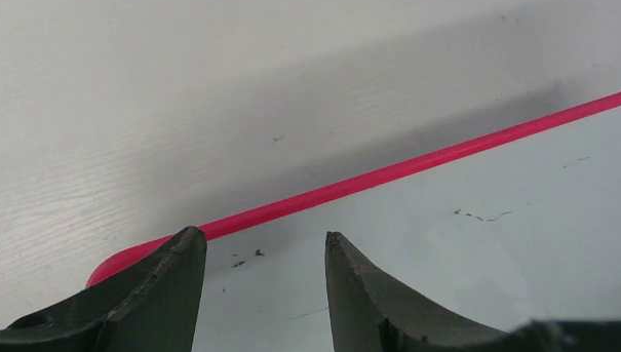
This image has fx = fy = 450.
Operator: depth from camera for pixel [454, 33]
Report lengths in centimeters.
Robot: 42.9
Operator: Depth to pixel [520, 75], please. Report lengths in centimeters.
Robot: 45.3
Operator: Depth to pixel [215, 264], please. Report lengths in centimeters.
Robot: 19.2
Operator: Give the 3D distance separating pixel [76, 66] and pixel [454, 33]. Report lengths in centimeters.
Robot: 33.1
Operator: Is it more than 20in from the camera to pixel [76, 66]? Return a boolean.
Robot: false
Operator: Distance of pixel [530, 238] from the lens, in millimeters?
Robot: 280
